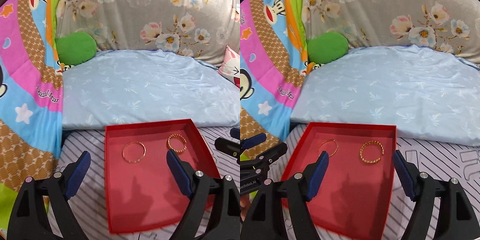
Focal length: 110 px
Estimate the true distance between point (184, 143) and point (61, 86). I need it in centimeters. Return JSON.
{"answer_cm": 47.8}

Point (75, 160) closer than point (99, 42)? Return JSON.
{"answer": true}

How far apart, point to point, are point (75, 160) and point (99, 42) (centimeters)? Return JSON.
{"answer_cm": 91.4}

